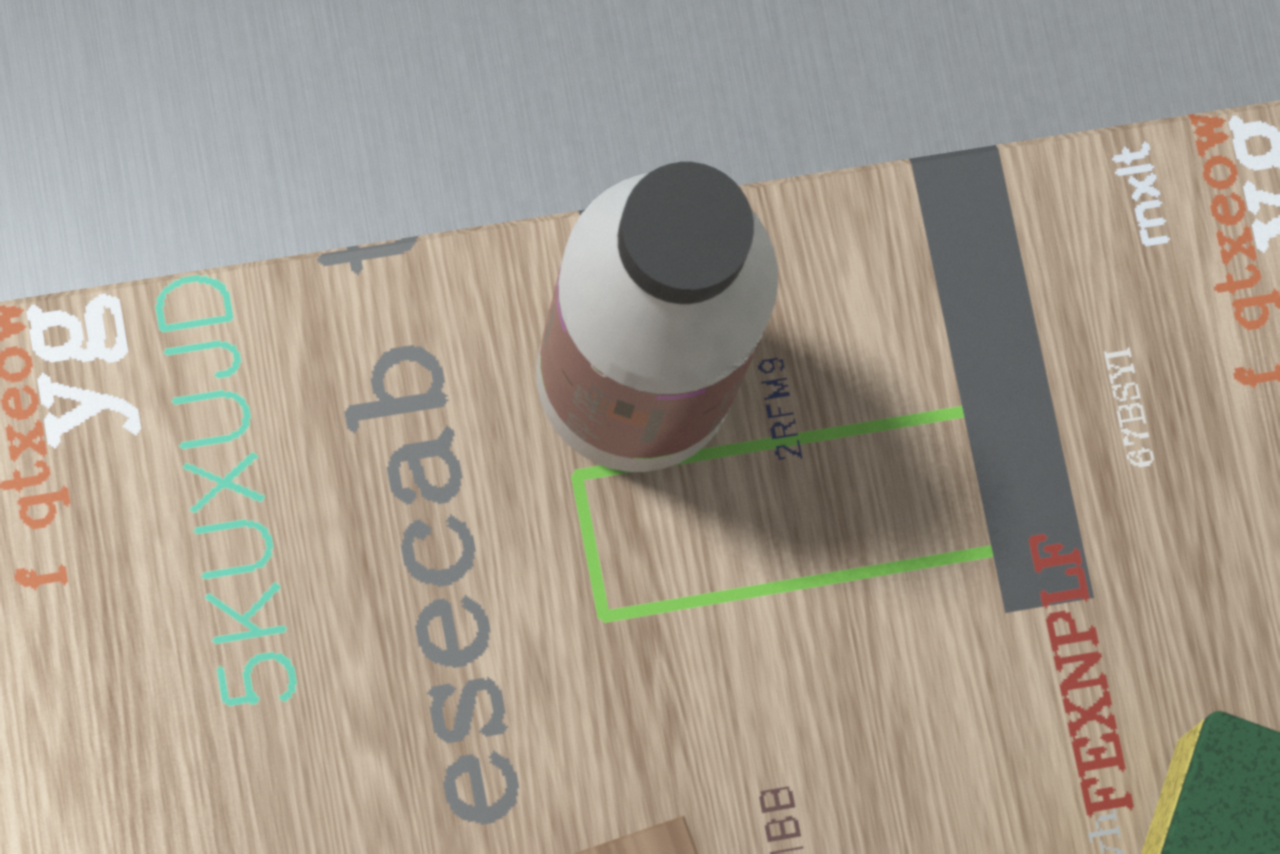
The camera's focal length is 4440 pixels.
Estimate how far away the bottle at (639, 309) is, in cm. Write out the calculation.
Physical size ~ 4.9 cm
Opposite edges: (557, 280), (755, 351)
Size in pixels = sqrt((755 - 557)**2 + (351 - 280)**2) = 210 px
Distance = focal length * physical size / size in pixels = 4440 * 4.9 / 210 = 103.6 cm
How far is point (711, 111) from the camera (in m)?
2.086
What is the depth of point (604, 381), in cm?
105.3
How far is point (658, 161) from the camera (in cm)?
207.8
